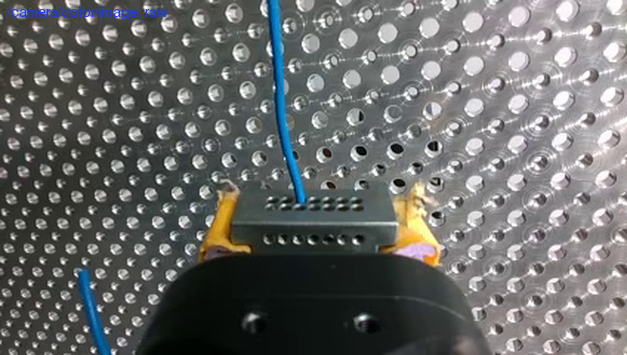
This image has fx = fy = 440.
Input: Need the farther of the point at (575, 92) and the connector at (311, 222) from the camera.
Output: point at (575, 92)
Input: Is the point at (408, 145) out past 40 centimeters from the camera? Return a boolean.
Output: False
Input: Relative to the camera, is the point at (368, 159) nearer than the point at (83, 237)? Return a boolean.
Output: True
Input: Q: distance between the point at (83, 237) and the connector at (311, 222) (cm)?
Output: 27.0
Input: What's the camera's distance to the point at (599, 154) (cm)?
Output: 21.4
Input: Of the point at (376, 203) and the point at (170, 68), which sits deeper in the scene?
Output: point at (170, 68)
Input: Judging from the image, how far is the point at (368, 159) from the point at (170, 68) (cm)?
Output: 12.7
